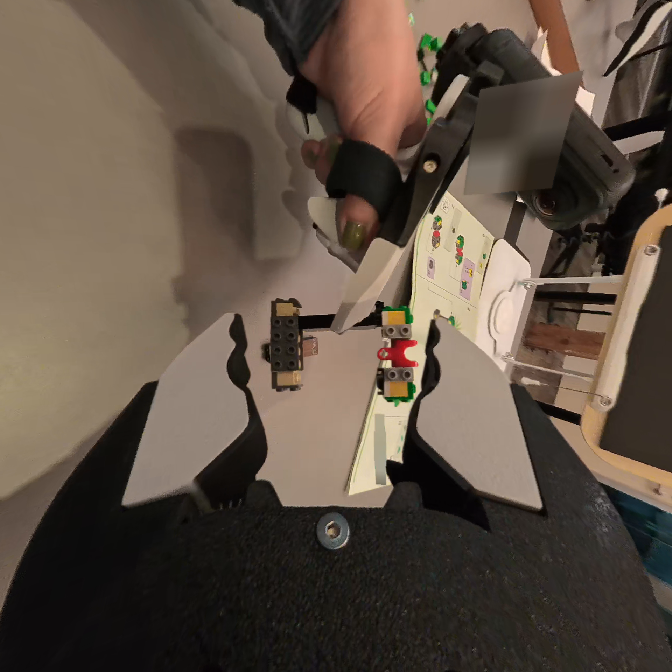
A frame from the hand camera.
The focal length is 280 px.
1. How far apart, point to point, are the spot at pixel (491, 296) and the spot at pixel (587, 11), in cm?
44.1 centimeters.
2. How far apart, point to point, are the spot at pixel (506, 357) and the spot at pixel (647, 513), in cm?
400.8 centimeters.
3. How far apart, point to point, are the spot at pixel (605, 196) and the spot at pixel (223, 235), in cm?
23.0 centimeters.
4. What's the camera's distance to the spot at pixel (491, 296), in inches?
18.1 inches.
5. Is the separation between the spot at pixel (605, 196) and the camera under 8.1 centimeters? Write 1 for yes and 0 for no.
0
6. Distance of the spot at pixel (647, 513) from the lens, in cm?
279.4 centimeters.
